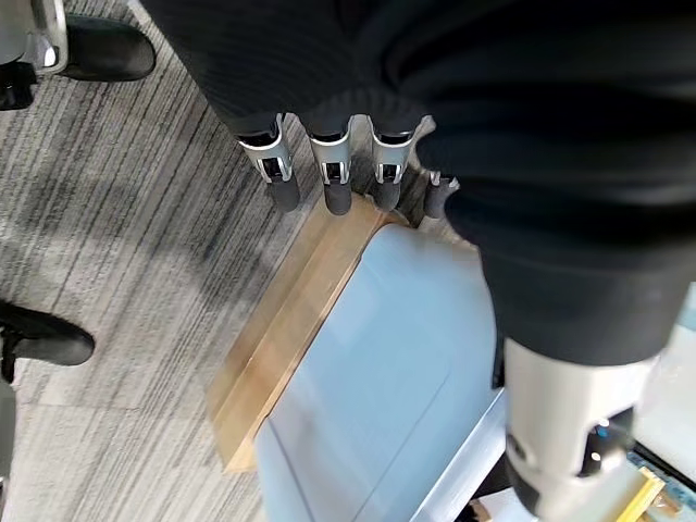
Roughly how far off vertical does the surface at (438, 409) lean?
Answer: 13 deg
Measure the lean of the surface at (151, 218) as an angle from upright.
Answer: 90 deg
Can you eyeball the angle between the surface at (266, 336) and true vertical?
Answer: 2 deg
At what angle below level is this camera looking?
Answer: 51 deg
